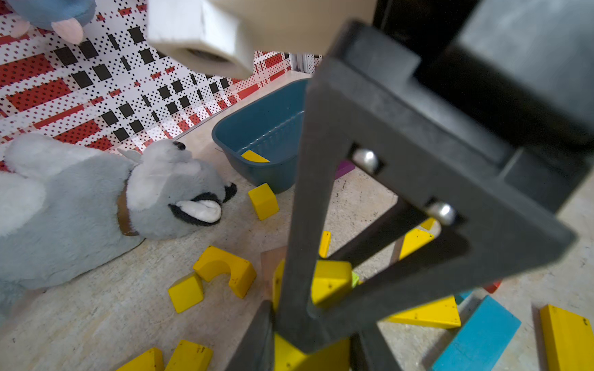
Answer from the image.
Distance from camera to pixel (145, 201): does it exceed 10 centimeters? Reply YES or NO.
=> YES.
